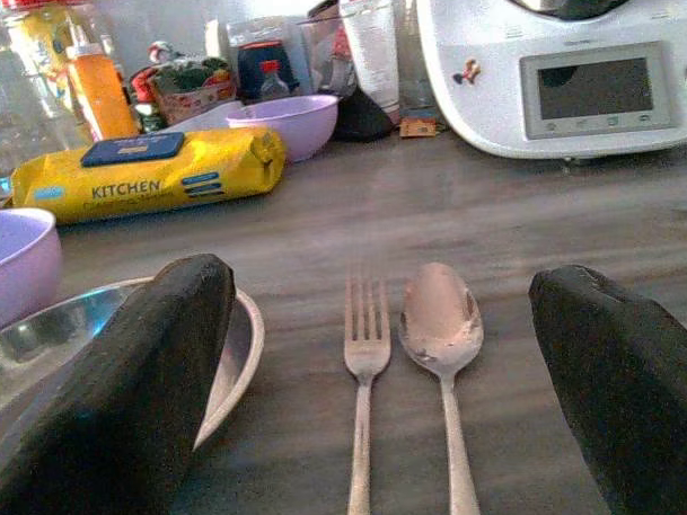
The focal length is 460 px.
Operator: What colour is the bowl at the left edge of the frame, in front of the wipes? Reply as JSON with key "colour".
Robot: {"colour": "light purple"}
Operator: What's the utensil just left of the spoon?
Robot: It's a metal fork.
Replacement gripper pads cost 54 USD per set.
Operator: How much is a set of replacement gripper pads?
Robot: 54 USD
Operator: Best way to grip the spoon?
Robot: Pinch it by the handle
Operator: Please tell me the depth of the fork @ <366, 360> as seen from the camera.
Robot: approximately 8.3 inches
